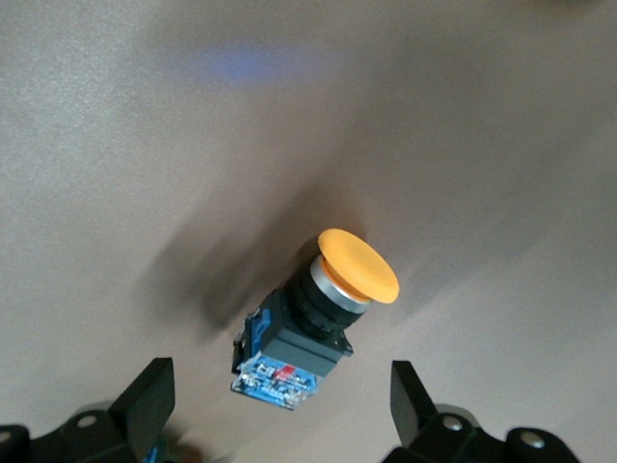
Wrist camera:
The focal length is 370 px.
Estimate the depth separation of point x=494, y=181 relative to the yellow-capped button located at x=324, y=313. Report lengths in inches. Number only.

1.1

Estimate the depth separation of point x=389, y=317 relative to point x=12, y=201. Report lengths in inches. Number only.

2.1

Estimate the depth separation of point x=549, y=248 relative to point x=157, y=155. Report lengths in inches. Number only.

1.9

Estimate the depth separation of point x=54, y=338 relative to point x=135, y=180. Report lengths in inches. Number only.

1.0

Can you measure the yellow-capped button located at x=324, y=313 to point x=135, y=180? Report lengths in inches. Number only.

3.4

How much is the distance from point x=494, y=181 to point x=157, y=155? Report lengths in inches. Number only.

5.5

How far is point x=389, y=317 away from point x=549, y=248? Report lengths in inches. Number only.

3.4

